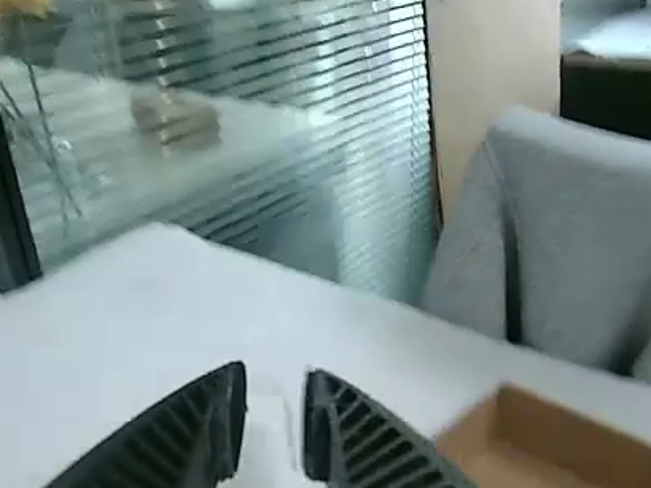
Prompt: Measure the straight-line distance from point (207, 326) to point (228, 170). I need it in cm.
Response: 38.3

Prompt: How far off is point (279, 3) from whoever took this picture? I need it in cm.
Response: 101.1

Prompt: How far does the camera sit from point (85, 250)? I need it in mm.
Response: 875

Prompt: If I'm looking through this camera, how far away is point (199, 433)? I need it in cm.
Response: 10.7

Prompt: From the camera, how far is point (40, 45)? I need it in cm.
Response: 77.0

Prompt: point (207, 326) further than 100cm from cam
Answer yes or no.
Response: no

